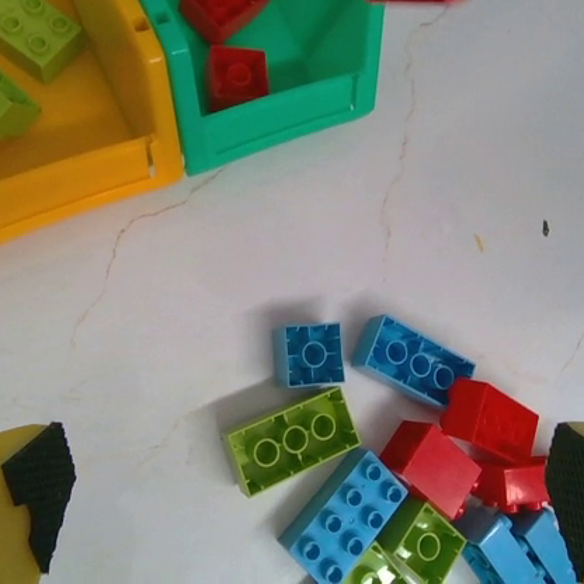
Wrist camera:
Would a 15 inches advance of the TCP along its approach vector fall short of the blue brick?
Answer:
no
